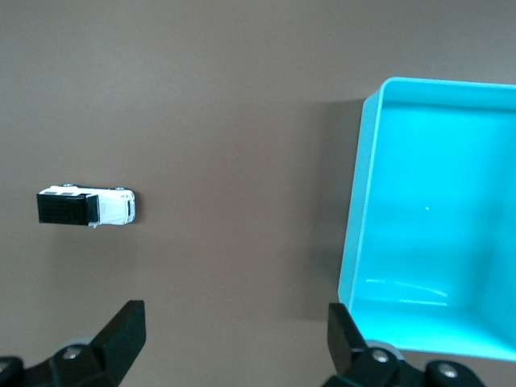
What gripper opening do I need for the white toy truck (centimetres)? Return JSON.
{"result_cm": 5.4}
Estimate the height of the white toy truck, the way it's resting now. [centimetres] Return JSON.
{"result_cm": 5.2}
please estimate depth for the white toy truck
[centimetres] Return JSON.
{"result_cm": 41.8}
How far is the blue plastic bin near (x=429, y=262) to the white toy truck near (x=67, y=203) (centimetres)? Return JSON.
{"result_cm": 52.7}
